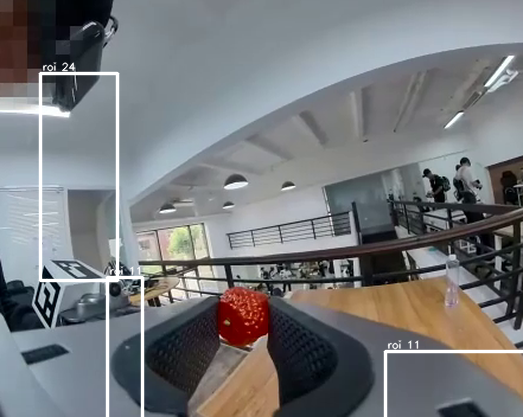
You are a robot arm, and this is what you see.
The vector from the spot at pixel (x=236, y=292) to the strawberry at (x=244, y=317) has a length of 1.8 cm.
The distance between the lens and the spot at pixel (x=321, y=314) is 8.3 cm.
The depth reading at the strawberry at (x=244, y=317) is 10.0 cm.
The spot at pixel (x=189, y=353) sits 7.0 cm from the camera.
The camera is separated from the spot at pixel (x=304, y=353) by 6.9 cm.
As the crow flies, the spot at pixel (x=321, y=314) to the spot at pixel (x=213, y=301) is 6.5 cm.
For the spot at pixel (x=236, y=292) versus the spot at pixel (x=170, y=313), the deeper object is the spot at pixel (x=236, y=292).
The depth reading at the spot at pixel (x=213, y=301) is 10.2 cm.
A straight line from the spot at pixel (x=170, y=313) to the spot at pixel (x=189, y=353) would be 2.3 cm long.
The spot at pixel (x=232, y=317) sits 10.1 cm from the camera.
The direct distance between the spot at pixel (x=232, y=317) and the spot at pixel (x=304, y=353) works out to 5.0 cm.
